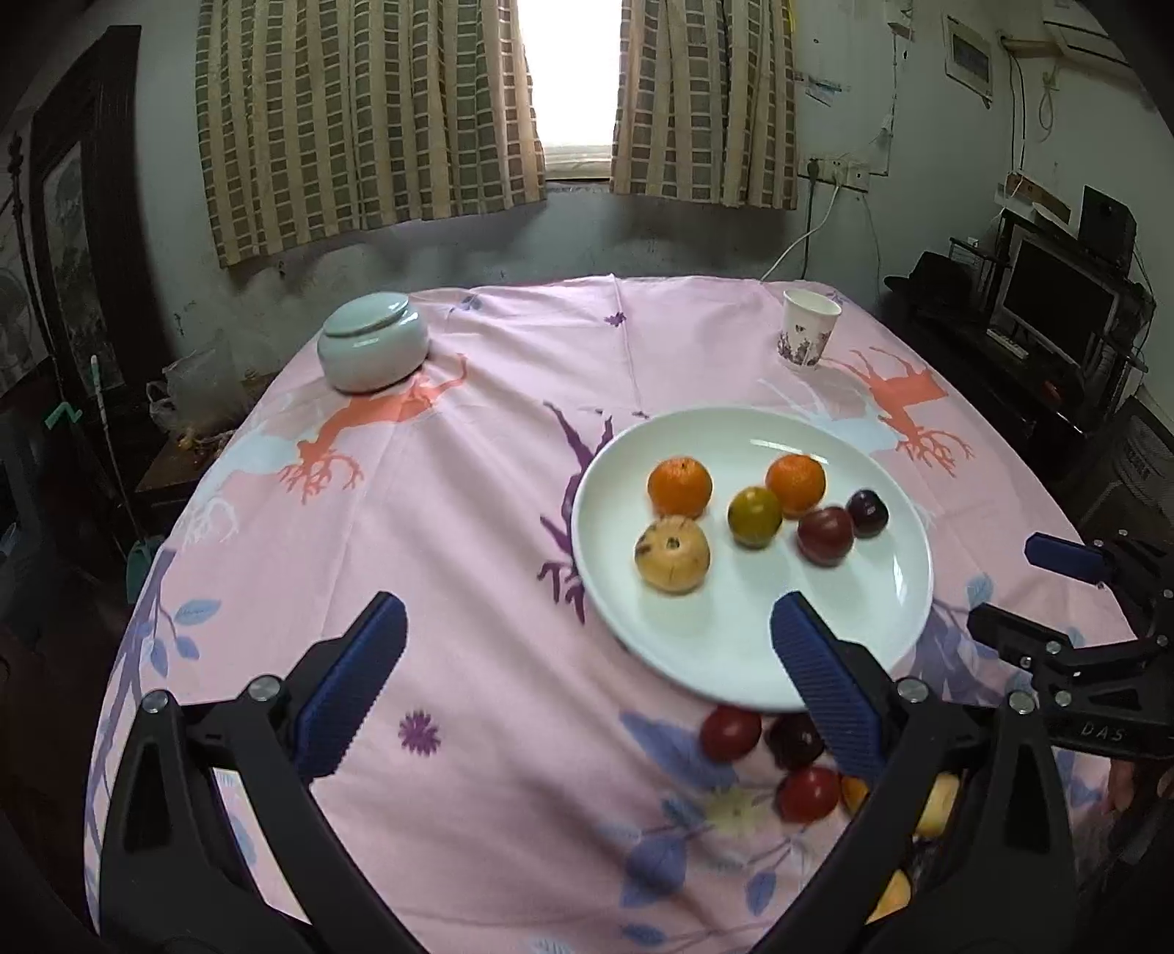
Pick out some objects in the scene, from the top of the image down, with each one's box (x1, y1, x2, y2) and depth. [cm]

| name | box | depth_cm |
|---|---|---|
| white paper cup | [778, 289, 842, 367] | 43.1 |
| white plate | [572, 407, 933, 712] | 24.2 |
| orange tangerine | [765, 455, 826, 519] | 29.2 |
| orange tangerine | [647, 456, 712, 519] | 29.7 |
| green tomato | [727, 487, 783, 548] | 27.6 |
| yellow round fruit | [634, 516, 710, 594] | 25.5 |
| red tomato | [699, 705, 762, 762] | 18.5 |
| red tomato | [776, 766, 840, 824] | 15.3 |
| yellow round fruit | [841, 775, 869, 816] | 15.3 |

